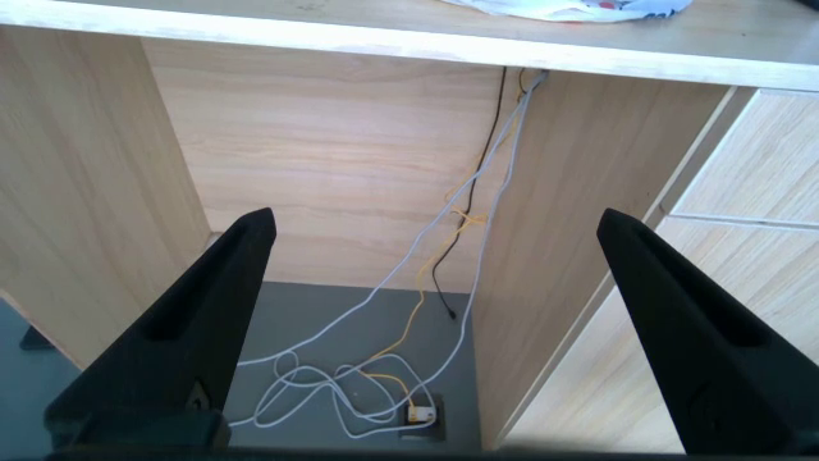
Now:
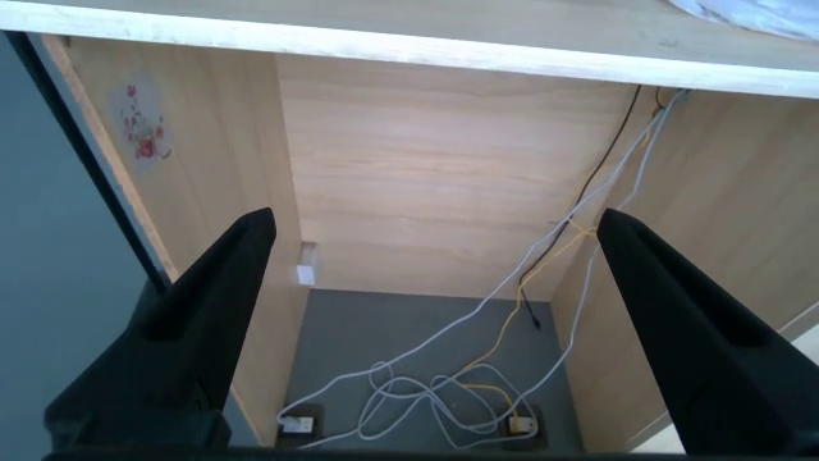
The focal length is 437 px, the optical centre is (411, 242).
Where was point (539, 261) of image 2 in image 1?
[449, 252]
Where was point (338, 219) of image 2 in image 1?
[241, 208]
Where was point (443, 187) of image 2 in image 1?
[336, 175]
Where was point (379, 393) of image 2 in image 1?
[281, 382]
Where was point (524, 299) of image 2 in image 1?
[437, 290]
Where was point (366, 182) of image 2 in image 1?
[260, 170]
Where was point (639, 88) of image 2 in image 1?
[504, 73]
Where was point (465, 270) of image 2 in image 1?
[378, 261]
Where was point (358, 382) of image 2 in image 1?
[262, 370]
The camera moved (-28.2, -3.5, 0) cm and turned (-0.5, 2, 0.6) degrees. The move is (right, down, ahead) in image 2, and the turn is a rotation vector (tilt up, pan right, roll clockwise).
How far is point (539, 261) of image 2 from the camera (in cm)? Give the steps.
Same point in image 1: (449, 252)
Lens distortion: small
Corrected for the turn = (449, 252) rotated by (0.5, -2, -0.6) degrees = (434, 248)
Parallax in x = 434 - 539 = -105 px
Pixels from centre = 434 - 411 = 23 px
Depth = (focal length × move right - pixels from centre × move ahead) / parallax = (437 × (-28.2) - 23 × 0) / (-105) = (-12323.4 - 0) / (-105) = -12323.4 / (-105) = 117.4 cm
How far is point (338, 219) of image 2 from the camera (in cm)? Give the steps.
Same point in image 1: (241, 208)
Lens distortion: small
Corrected for the turn = (241, 208) rotated by (0.5, -2, -0.6) degrees = (223, 206)
Parallax in x = 223 - 338 = -115 px
Pixels from centre = 223 - 411 = -188 px
Depth = (focal length × move right - pixels from centre × move ahead) / parallax = (437 × (-28.2) - (-188) × 0) / (-115) = (-12323.4 - 0) / (-115) = -12323.4 / (-115) = 107.2 cm
